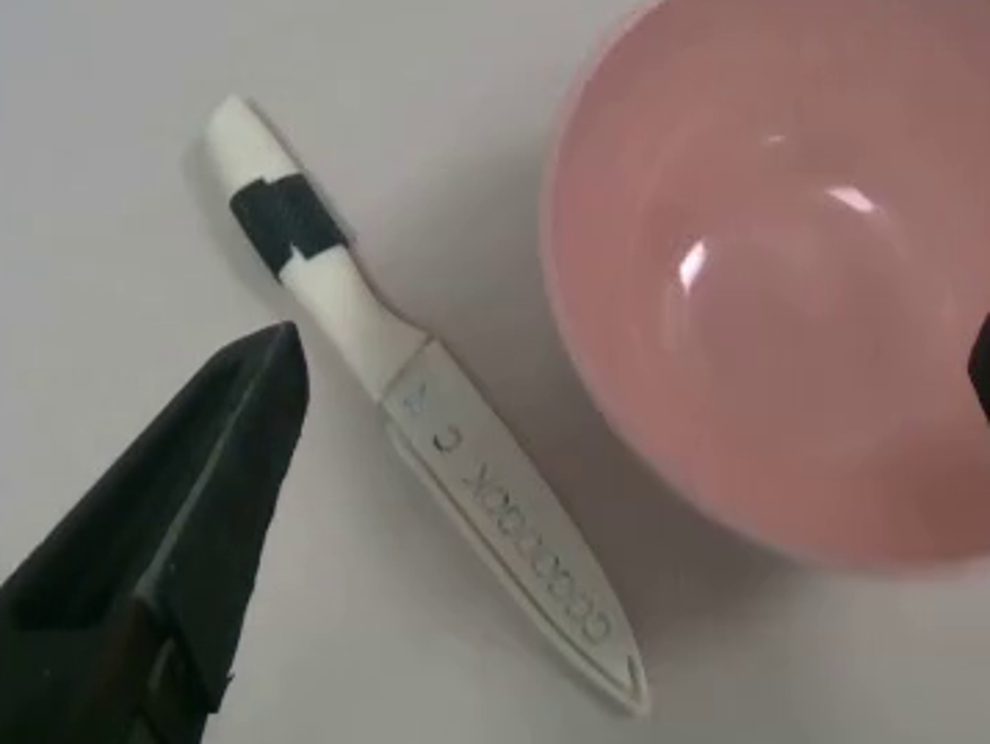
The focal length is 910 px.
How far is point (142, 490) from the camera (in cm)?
9.3
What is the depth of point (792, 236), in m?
0.262
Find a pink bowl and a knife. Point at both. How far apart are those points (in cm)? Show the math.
Pink bowl: at (866, 161), depth ≈ 25.6 cm
Knife: at (454, 443), depth ≈ 24.5 cm
Difference in the image plane ≈ 14.0 cm
Depth difference = 25.6 - 24.5 = 1.1 cm
Distance = √(difference in the image plane² + depth difference²) = √(14.0² + 1.1²) = 14.0 cm
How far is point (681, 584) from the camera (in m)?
0.247
